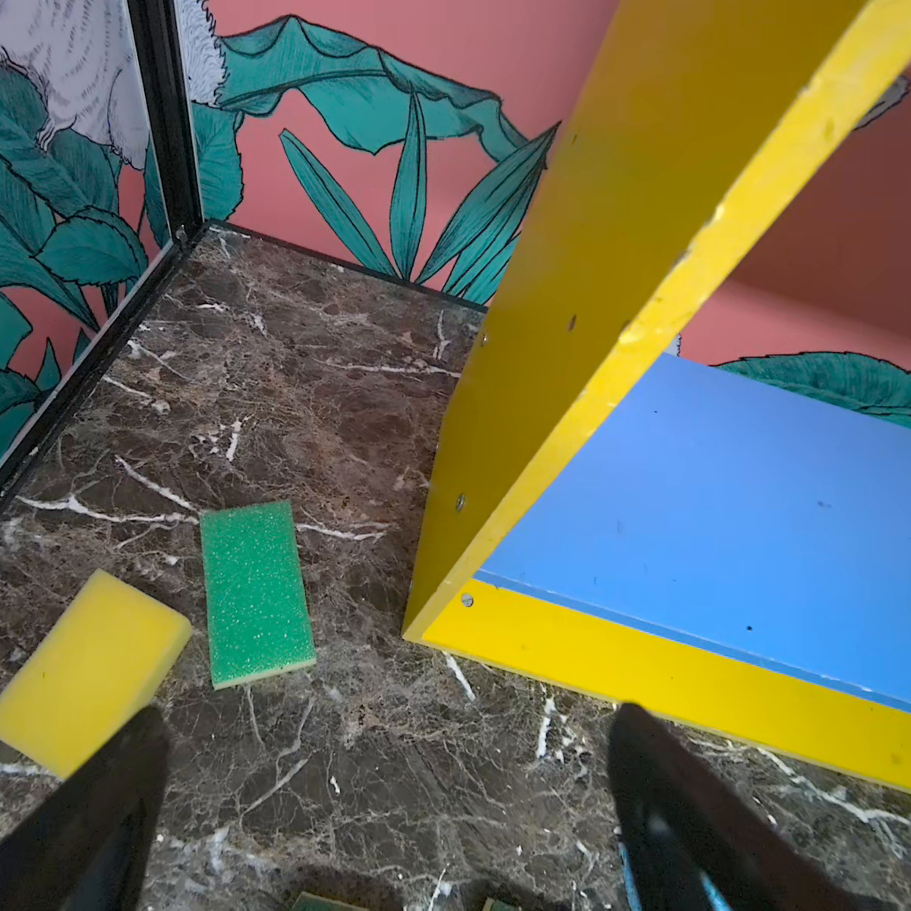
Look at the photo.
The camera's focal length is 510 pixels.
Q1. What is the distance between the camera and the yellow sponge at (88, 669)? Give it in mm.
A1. 312

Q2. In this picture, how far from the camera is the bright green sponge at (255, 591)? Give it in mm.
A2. 363

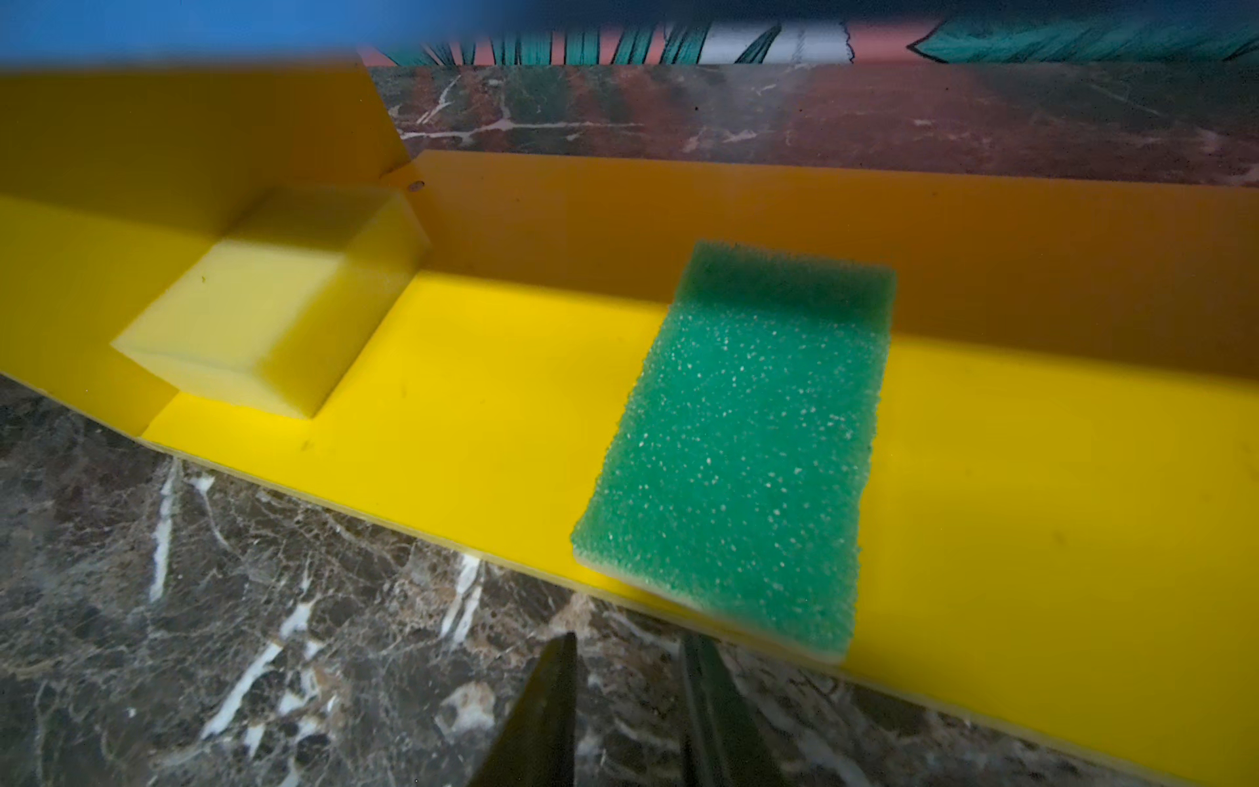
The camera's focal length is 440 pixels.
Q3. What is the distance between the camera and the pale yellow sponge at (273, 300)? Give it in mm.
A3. 164

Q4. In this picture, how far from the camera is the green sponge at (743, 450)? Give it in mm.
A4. 117

